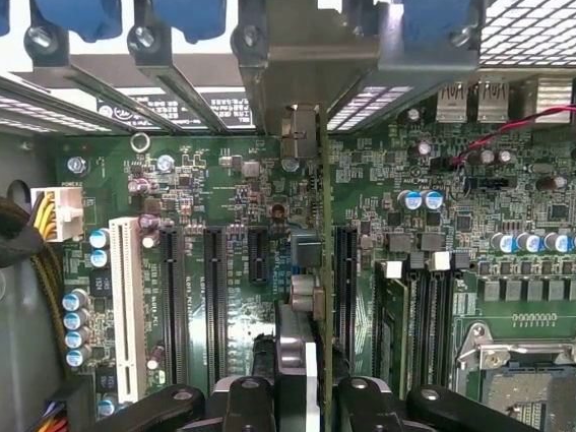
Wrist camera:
how much further back is the empty processor socket @ x=534, y=384 compared to the point at x=258, y=385
Answer in centimetres. Reply in plain English.
Taking the point at x=258, y=385 as the reference, the empty processor socket @ x=534, y=384 is farther away by 9.8 cm.

distance camera the point at x=109, y=110
Answer in centimetres. Reply in plain English.
The point at x=109, y=110 lies at roughly 12.8 cm from the camera.

Along the viewing direction, how far away is the point at x=542, y=59? Answer in centimetres. Reply in plain English.
In camera coordinates, the point at x=542, y=59 has a depth of 14.4 cm.

Out of the point at x=220, y=420 and the point at x=460, y=369, which is closer in? Reply in plain English.
Of the two, the point at x=220, y=420 and the point at x=460, y=369, the one nearest the camera is the point at x=220, y=420.

what depth is the point at x=358, y=352 at
Answer in centimetres. Reply in plain English.
The camera depth at the point at x=358, y=352 is 19.6 cm.

For this image, determine the depth of the point at x=476, y=295. Answer in centimetres. Reply in plain English.
The estimated depth of the point at x=476, y=295 from the camera is 19.6 cm.

Between the point at x=358, y=352 and the empty processor socket @ x=534, y=384, what's the distance? Answer in centimetres. Reply in plain English.
The point at x=358, y=352 and the empty processor socket @ x=534, y=384 sit about 9.0 cm from each other.

